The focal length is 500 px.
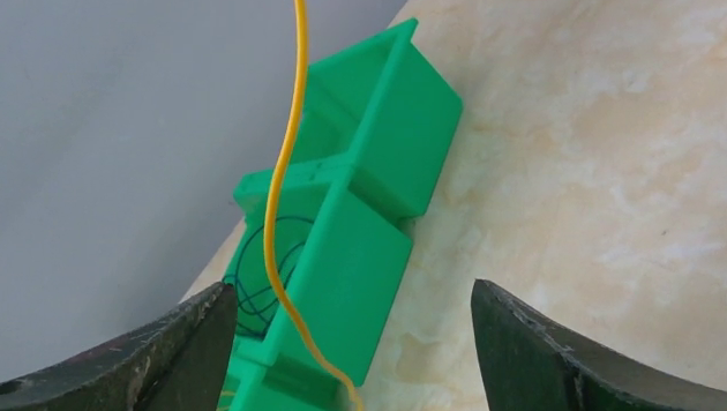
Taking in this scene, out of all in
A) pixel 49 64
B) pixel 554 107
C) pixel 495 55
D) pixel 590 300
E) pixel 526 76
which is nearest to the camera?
pixel 590 300

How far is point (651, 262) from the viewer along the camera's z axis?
0.224m

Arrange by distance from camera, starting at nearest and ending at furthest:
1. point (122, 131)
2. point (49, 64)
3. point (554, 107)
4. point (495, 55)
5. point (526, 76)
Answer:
point (554, 107)
point (526, 76)
point (495, 55)
point (49, 64)
point (122, 131)

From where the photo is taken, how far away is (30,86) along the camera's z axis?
0.483 meters

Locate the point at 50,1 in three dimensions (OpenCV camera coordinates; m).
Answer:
(-0.292, -0.190, 0.470)

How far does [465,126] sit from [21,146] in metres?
0.433

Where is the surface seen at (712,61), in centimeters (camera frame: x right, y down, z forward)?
(18.2, -7.5, 25.8)

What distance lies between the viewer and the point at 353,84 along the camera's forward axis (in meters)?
0.416

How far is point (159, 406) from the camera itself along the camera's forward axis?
0.301 feet

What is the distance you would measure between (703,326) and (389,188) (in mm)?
185

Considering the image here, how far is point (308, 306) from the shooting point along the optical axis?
272mm

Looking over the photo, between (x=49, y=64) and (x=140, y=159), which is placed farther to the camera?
(x=140, y=159)

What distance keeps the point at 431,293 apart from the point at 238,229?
0.305 metres

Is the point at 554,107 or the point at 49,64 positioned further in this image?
the point at 49,64

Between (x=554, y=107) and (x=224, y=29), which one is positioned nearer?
(x=554, y=107)

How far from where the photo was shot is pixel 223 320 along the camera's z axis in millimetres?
134

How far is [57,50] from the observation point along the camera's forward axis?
48.3 centimetres

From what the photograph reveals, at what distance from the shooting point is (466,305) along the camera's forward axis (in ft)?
0.927

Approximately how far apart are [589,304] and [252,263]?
0.272 metres

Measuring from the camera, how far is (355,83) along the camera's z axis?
412mm

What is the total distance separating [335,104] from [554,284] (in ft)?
0.886

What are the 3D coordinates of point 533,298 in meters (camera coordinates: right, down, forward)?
(0.088, 0.048, 0.255)

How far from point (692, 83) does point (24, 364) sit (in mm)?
682
